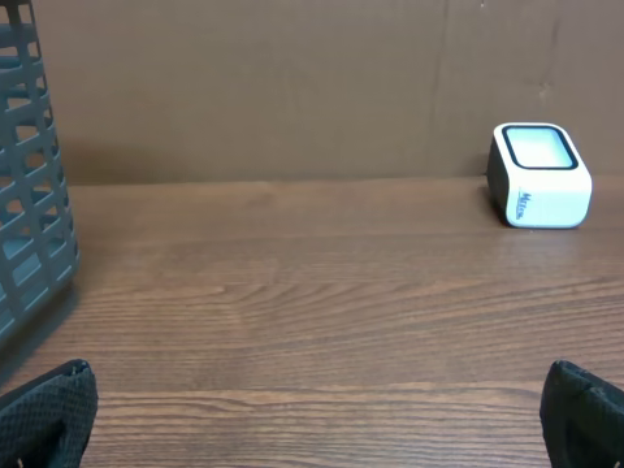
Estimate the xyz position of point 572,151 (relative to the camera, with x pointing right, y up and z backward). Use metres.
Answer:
(0.303, 0.096, -0.488)

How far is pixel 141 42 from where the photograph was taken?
1.808ft

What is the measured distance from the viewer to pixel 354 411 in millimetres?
282

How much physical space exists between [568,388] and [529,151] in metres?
0.477

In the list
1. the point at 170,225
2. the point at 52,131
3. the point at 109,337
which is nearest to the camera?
the point at 52,131

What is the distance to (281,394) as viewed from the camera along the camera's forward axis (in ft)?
0.971

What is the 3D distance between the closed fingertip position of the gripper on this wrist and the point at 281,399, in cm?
21.3

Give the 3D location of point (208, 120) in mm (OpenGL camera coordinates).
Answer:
(-146, 161, -598)

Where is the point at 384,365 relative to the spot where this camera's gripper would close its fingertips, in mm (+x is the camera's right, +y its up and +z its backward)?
(55, -65, -221)

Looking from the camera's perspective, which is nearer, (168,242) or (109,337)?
(109,337)

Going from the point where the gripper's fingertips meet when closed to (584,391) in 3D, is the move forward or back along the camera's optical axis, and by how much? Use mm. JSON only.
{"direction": "back", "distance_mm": 19}

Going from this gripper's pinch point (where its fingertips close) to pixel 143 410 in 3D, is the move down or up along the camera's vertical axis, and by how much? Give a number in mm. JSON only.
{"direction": "down", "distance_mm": 87}

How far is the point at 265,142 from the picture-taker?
0.612m

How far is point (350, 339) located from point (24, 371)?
251mm

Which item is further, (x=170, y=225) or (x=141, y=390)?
(x=170, y=225)

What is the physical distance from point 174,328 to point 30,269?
0.117 meters

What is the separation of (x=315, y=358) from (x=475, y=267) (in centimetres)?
19.8

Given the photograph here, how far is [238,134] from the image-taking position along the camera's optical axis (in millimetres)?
608

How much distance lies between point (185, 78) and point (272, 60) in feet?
0.399

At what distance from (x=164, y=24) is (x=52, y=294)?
0.379 meters

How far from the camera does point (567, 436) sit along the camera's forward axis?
78mm

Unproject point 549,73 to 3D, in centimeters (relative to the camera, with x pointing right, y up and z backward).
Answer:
(31.6, 21.4, -55.9)

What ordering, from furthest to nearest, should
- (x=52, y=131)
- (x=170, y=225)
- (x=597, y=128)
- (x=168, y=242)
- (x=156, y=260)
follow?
(x=597, y=128), (x=170, y=225), (x=168, y=242), (x=156, y=260), (x=52, y=131)

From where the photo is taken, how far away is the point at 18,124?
28.4 centimetres

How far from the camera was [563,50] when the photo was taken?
1.786 ft

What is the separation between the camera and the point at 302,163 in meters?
0.626

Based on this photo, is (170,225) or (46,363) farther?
(170,225)
